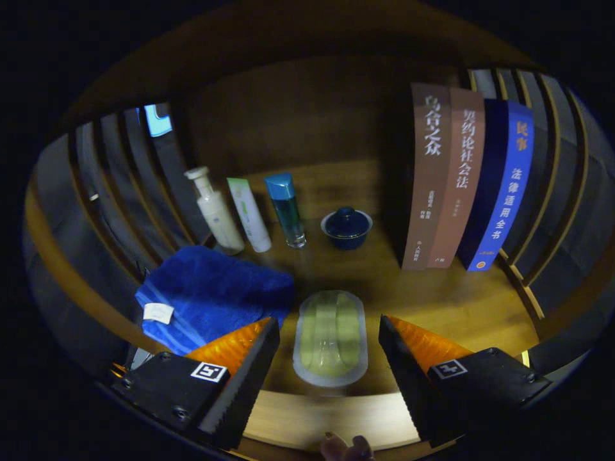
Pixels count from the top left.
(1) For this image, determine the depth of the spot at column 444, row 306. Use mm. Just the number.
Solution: 197
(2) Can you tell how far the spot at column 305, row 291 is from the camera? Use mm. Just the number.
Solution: 267
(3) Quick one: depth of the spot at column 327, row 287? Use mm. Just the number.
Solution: 266
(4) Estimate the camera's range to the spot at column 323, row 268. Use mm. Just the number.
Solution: 298
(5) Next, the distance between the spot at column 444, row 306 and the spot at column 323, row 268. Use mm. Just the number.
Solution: 177
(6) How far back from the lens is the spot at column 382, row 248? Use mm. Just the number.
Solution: 309
